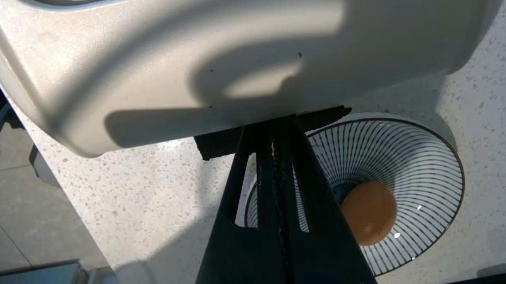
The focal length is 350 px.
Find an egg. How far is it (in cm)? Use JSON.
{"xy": [369, 204], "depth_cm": 27.9}
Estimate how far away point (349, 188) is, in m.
0.298
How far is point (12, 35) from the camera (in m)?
0.075
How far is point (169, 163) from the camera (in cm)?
29.1
